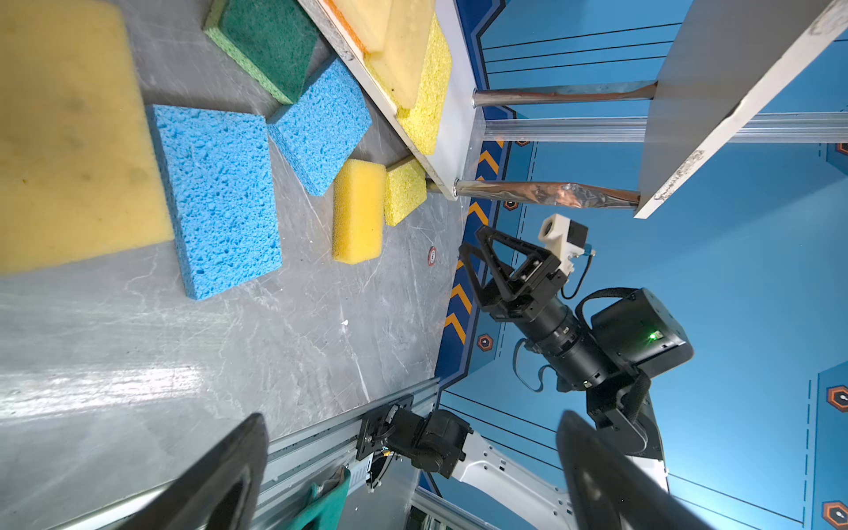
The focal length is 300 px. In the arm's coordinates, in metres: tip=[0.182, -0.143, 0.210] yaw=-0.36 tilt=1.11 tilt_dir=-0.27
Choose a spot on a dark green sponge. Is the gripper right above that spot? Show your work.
Dark green sponge: at (266, 34)
Going straight down, the gripper lands at: (103, 291)
Error right in the picture ≈ 0.129 m
Error up in the picture ≈ 0.146 m
Picture right, in the arm's axes = (cos(yaw), sin(yaw)) = (cos(-0.36), sin(-0.36)) = (0.936, -0.352)
Picture up, in the arm's axes = (-sin(yaw), cos(yaw)) = (0.352, 0.936)
Move = error right × picture right + error up × picture up = 0.129 × (0.936, -0.352) + 0.146 × (0.352, 0.936) = (0.172, 0.091) m
Goal = tip + move = (0.182, -0.143) + (0.172, 0.091) = (0.354, -0.052) m
Distance to move = √(0.172² + 0.091²) = 0.195 m
Lined up (within 0.02 m)? 0.195 ≥ 0.02, so no
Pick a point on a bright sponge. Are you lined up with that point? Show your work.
Bright sponge: at (213, 157)
Going straight down, the gripper lands at: (103, 291)
Error right in the picture ≈ 0.073 m
Error up in the picture ≈ 0.067 m
Picture right, in the arm's axes = (cos(yaw), sin(yaw)) = (cos(-0.36), sin(-0.36)) = (0.936, -0.352)
Picture up, in the arm's axes = (-sin(yaw), cos(yaw)) = (0.352, 0.936)
Move = error right × picture right + error up × picture up = 0.073 × (0.936, -0.352) + 0.067 × (0.352, 0.936) = (0.092, 0.037) m
Goal = tip + move = (0.182, -0.143) + (0.092, 0.037) = (0.274, -0.106) m
Distance to move = √(0.092² + 0.037²) = 0.099 m
Lined up (within 0.02 m)? 0.099 ≥ 0.02, so no
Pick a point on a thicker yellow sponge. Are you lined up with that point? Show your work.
Thicker yellow sponge: at (419, 120)
Going straight down, the gripper lands at: (103, 291)
Error right in the picture ≈ 0.267 m
Error up in the picture ≈ 0.094 m
Picture right, in the arm's axes = (cos(yaw), sin(yaw)) = (cos(-0.36), sin(-0.36)) = (0.936, -0.352)
Picture up, in the arm's axes = (-sin(yaw), cos(yaw)) = (0.352, 0.936)
Move = error right × picture right + error up × picture up = 0.267 × (0.936, -0.352) + 0.094 × (0.352, 0.936) = (0.283, -0.006) m
Goal = tip + move = (0.182, -0.143) + (0.283, -0.006) = (0.465, -0.149) m
Distance to move = √(0.283² + (-0.006)²) = 0.283 m
Lined up (within 0.02 m)? 0.283 ≥ 0.02, so no
